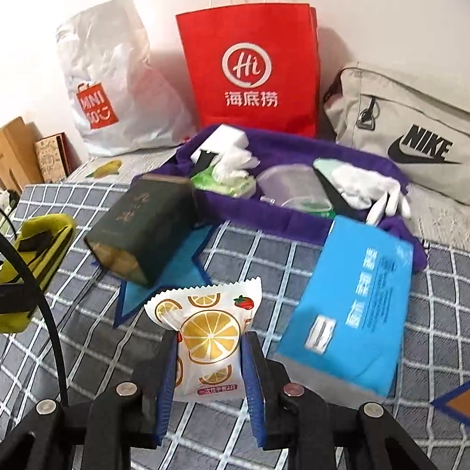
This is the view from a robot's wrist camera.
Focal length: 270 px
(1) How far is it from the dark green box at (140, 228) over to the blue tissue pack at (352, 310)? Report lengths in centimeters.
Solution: 20.4cm.
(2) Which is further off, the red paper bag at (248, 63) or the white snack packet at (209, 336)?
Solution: The red paper bag.
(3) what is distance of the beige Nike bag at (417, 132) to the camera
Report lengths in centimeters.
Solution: 28.5cm.
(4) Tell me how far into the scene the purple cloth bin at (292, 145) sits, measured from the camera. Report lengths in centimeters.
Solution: 40.6cm.
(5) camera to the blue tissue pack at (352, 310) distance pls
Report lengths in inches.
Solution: 6.7in.
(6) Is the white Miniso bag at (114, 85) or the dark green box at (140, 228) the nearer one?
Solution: The dark green box.
